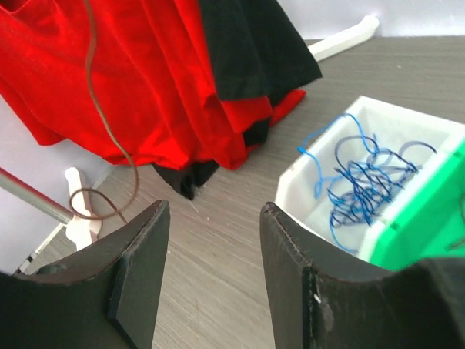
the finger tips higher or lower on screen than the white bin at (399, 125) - lower
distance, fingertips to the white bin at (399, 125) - 29 cm
